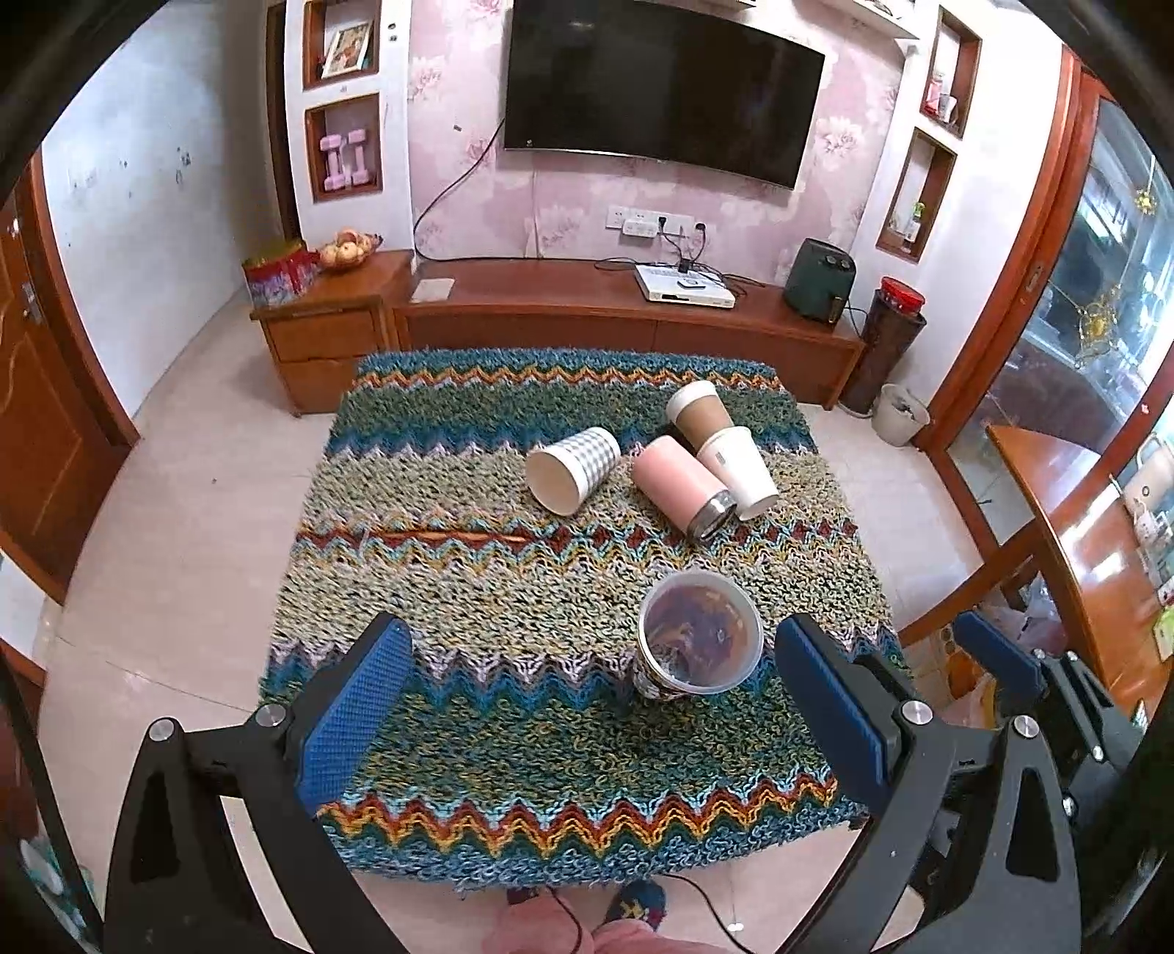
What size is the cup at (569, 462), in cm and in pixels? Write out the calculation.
Actual span ≈ 10.0 cm
Edge pixels: (537, 499), (600, 428)
Apparent span = √((600 − 537)² + (499 − 428)²) = 95 px
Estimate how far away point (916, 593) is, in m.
1.233
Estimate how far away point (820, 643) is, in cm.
9.2
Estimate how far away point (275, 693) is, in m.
0.312
